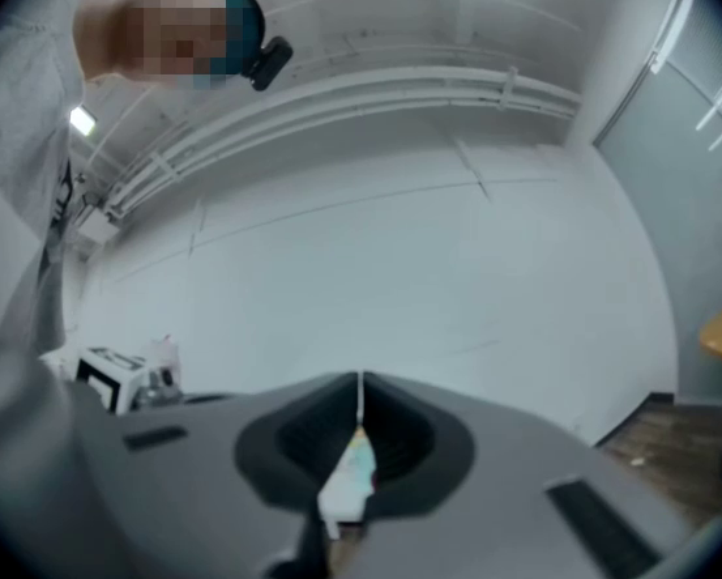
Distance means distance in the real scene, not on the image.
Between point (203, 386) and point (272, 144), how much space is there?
2173 mm

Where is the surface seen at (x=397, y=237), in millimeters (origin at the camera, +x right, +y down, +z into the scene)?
(224, -317, 1156)

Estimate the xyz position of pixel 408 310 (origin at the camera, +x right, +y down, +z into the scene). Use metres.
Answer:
(0.257, 0.115, 1.057)

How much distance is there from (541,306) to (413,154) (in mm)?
1396

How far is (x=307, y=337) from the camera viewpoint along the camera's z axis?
108.8 centimetres

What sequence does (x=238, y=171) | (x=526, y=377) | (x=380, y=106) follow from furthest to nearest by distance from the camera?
(x=238, y=171)
(x=380, y=106)
(x=526, y=377)

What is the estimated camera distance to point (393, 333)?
3.409ft

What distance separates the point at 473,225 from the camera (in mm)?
1115

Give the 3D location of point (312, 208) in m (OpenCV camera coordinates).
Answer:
(-0.338, -0.563, 1.277)

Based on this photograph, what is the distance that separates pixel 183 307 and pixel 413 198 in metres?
1.920

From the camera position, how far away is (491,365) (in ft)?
3.048

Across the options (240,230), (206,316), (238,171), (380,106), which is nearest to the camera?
(380,106)

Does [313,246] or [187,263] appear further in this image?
[187,263]

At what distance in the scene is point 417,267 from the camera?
1.103m

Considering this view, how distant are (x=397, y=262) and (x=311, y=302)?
55.7 centimetres

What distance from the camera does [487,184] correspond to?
1.167m

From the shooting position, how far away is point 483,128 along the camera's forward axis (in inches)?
51.54

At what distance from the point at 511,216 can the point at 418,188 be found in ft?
2.213

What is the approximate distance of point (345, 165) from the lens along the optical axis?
4.447 feet

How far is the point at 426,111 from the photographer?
1.429 meters

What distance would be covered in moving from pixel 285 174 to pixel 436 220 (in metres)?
1.252

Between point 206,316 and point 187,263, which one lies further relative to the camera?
point 187,263

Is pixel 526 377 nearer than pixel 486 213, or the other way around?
pixel 526 377
